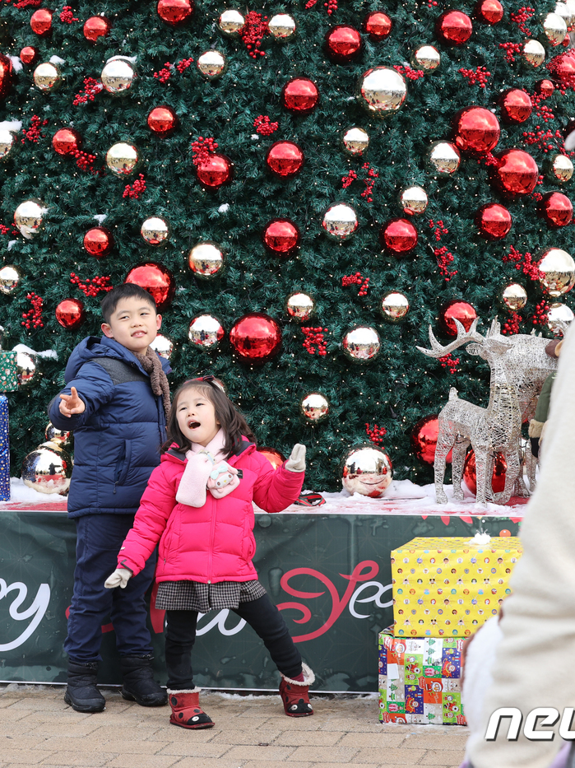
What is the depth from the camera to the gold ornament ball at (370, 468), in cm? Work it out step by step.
Edge pixels: (369, 445), (369, 496)
Physical size across the view ≈ 27.2 cm
Apparent size = 496 − 445 = 51 px
Focal length ≈ 1050 px
Depth = focal length × physical size / apparent size = 1050 × 27.2 / 51 = 560.0 cm
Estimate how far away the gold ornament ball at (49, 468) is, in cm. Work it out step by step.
Edge pixels: (47, 440), (47, 493)
Physical size across the view ≈ 28.7 cm
Apparent size = 493 − 440 = 53 px
Depth = focal length × physical size / apparent size = 1050 × 28.7 / 53 = 568.6 cm
